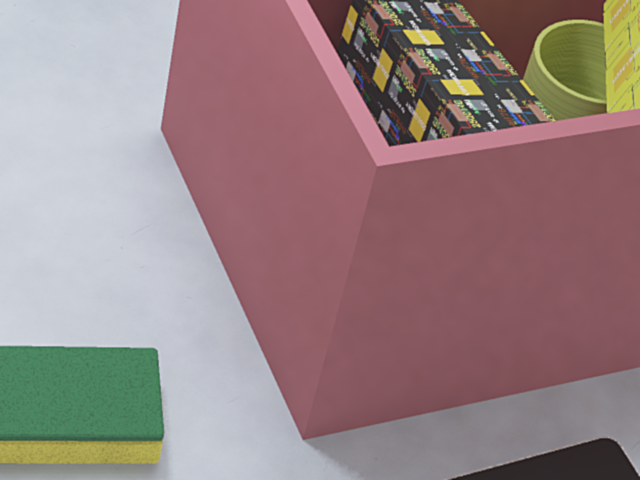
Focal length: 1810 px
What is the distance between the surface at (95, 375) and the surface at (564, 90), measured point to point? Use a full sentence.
The surface at (95, 375) and the surface at (564, 90) sit about 34.3 cm from each other.

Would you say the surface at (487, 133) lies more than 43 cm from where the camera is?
yes

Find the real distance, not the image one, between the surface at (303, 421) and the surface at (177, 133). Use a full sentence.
The straight-line distance between the surface at (303, 421) and the surface at (177, 133) is 22.8 cm.

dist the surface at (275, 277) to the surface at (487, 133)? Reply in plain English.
Straight-line distance, the surface at (275, 277) to the surface at (487, 133): 18.2 cm.

